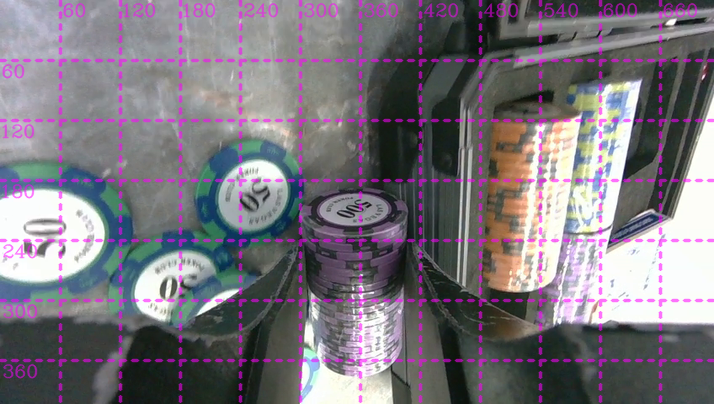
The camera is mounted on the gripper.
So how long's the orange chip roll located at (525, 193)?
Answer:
About 7.4 centimetres.
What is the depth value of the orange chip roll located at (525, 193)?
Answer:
It's about 12.7 centimetres away.
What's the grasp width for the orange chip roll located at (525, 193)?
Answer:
Maybe 3.0 centimetres.
